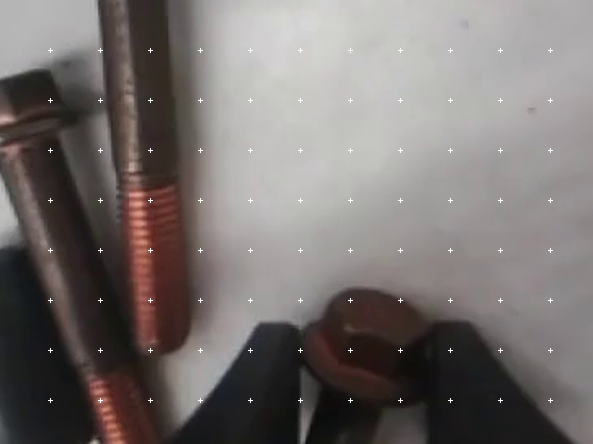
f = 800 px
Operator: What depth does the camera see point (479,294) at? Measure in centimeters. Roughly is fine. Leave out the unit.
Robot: 12
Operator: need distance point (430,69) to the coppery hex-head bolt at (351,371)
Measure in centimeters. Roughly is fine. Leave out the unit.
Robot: 4
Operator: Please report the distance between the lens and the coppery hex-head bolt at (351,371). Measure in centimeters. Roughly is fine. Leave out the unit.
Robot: 11
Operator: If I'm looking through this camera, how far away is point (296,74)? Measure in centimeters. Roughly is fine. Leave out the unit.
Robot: 12
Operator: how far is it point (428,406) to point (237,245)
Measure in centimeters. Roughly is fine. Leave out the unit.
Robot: 4
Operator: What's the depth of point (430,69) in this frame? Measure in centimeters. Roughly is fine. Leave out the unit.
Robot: 11
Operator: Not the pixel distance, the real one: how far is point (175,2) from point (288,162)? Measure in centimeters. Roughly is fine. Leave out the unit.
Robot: 3
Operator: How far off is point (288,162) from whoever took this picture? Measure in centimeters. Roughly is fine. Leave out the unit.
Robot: 12
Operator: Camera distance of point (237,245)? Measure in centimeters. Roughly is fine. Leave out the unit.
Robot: 13
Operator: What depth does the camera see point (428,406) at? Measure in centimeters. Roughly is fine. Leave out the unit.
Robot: 12
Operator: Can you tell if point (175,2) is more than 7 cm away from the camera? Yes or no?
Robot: Yes.
